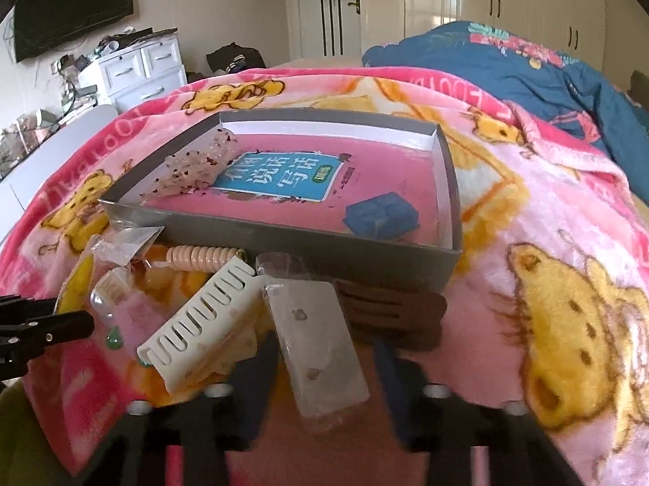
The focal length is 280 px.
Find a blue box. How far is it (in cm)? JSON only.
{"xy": [381, 217], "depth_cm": 16.9}
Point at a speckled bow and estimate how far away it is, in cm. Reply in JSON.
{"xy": [195, 169], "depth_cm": 23.1}
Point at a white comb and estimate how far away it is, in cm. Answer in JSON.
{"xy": [195, 320], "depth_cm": 11.5}
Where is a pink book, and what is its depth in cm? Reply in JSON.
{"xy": [284, 177], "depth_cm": 24.8}
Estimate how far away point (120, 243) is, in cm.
17.5
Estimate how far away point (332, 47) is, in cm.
240.1
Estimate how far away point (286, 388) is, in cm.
12.6
